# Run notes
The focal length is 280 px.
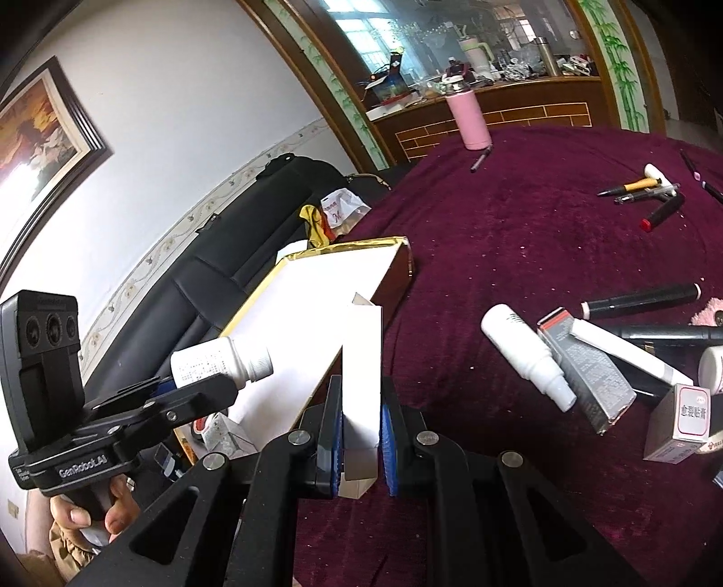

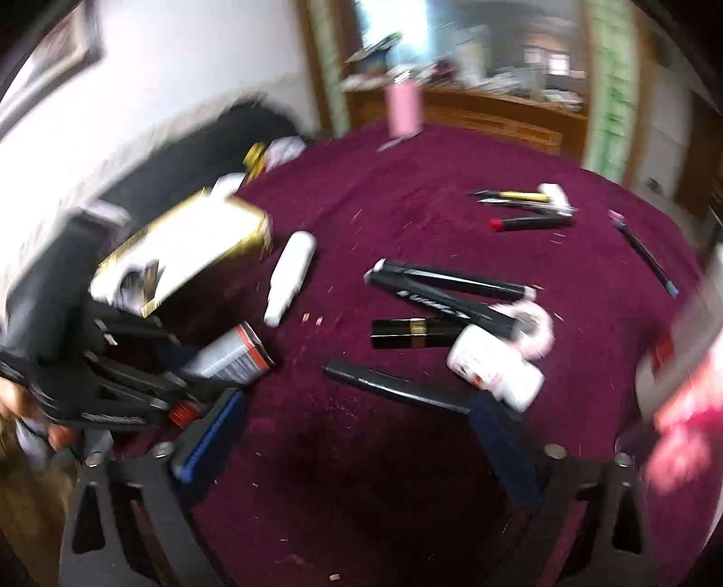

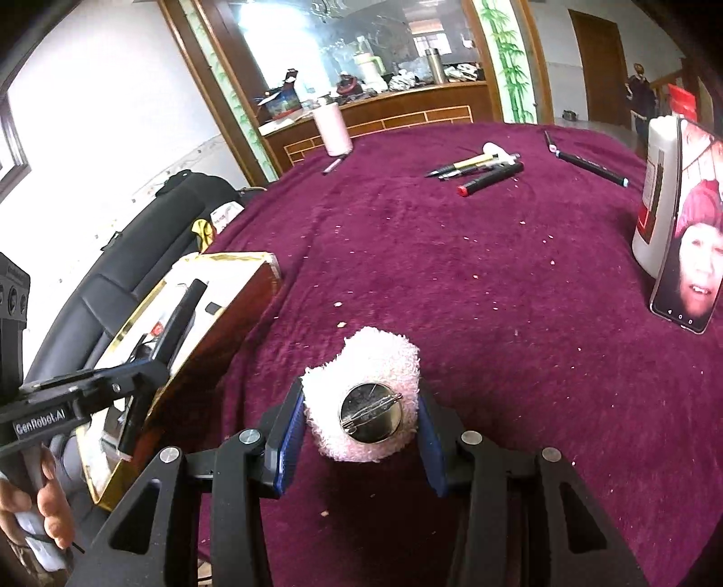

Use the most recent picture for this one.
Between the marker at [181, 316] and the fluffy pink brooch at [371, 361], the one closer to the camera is the fluffy pink brooch.
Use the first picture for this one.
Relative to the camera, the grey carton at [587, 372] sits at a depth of 128 millimeters.
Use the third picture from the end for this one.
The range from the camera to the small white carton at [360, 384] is 96 millimeters.
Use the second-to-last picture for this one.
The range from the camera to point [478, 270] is 256 millimeters.
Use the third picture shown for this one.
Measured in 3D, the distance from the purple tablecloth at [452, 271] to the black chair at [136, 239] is 1362 millimeters.
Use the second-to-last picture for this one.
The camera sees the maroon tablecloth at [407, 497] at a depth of 141 millimeters.
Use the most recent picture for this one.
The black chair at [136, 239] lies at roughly 958 millimeters from the camera.
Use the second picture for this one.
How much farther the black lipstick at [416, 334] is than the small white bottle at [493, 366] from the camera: 49 millimeters.
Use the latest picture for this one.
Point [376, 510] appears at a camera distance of 131 millimeters.
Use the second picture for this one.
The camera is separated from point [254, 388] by 205 millimeters.
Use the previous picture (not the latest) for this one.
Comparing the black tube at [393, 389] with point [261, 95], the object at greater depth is point [261, 95].
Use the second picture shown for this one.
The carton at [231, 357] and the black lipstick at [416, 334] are 137 millimeters apart.
